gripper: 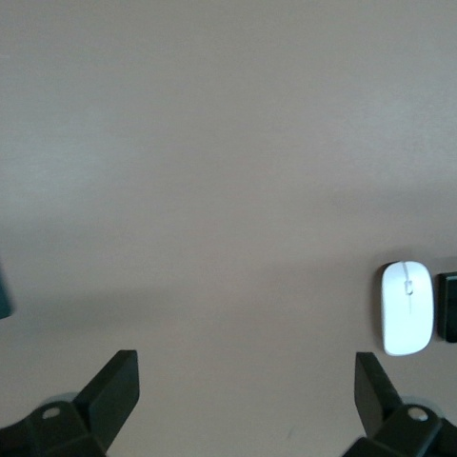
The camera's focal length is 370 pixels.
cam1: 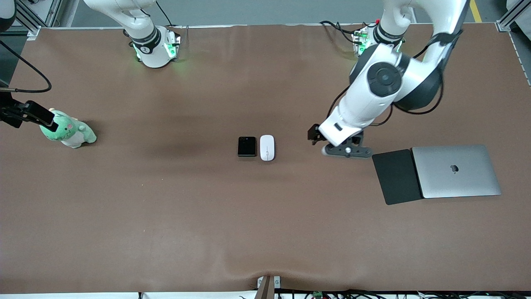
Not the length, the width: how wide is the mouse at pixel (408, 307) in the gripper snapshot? approximately 6.0 cm
